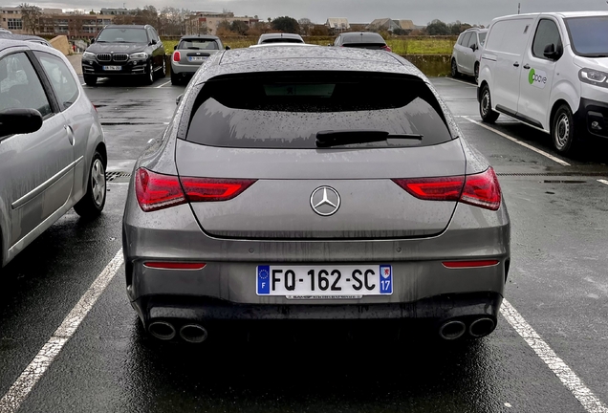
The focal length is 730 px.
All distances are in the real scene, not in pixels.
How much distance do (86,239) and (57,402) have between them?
2910mm

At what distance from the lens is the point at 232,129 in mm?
3299

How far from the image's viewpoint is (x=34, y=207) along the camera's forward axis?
4.84 metres

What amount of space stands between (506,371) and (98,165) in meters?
4.29

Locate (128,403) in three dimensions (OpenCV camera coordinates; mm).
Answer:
(-779, 877, 3246)

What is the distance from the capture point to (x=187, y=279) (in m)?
3.10

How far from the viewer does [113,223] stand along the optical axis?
6.54 metres

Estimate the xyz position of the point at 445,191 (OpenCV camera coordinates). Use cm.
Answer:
(61, -6, 316)

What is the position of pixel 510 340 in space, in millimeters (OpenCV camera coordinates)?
(1134, 736, 4004)

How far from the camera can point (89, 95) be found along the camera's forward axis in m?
20.2

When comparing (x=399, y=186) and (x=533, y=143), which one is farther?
(x=533, y=143)

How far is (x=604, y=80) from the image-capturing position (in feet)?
30.6

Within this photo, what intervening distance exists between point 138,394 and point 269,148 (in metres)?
1.27

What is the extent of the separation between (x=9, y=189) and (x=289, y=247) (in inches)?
84.8

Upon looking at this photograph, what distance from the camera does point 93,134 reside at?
20.8 ft

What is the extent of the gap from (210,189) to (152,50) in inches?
878

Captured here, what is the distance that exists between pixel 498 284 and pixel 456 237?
0.31 metres

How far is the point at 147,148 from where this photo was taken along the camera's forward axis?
393 centimetres

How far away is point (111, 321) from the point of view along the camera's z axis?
14.0 ft

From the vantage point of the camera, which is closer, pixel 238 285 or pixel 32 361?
pixel 238 285

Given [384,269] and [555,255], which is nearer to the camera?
[384,269]

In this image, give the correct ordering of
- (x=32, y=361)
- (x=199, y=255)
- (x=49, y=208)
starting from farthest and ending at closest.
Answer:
(x=49, y=208) → (x=32, y=361) → (x=199, y=255)

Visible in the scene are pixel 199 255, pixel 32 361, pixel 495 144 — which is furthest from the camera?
pixel 495 144
